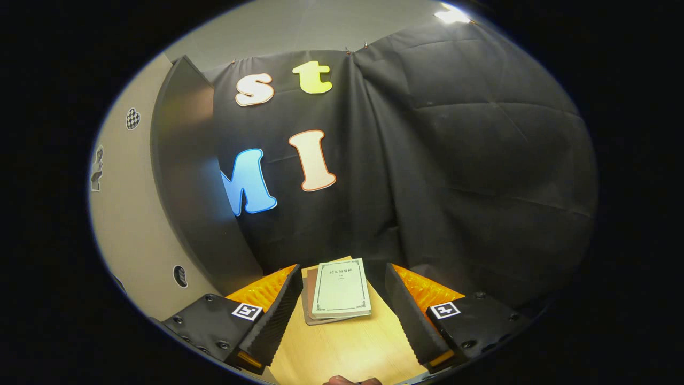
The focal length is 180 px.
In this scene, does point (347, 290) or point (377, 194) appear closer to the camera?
point (347, 290)

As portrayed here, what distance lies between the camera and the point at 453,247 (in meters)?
0.248

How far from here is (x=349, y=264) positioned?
0.795ft

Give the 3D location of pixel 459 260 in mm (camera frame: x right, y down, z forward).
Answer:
(215, 133, 237)

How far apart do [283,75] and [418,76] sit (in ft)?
0.908

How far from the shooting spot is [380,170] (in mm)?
326

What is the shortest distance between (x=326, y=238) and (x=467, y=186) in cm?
29.5

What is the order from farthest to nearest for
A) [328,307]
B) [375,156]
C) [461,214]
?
1. [375,156]
2. [461,214]
3. [328,307]

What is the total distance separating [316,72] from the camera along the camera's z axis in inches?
11.35

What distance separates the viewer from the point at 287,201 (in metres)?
0.315

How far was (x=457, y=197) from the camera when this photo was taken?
23.4cm

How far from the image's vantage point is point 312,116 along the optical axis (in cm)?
30.5

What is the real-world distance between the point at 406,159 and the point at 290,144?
0.716ft

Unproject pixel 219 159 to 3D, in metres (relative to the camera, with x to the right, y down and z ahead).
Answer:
(-0.226, -0.078, 0.245)

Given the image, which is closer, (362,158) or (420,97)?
(420,97)

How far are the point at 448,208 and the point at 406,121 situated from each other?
0.615ft

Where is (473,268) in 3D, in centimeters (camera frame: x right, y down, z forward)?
(23.6, 14.6, 21.4)

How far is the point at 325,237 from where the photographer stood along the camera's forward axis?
0.354 m

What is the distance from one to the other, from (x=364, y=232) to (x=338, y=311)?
0.726 ft

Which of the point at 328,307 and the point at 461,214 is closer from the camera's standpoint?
the point at 328,307

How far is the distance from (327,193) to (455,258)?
0.290 meters

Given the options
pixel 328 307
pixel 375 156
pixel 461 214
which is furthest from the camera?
pixel 375 156

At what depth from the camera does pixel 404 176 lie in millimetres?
296
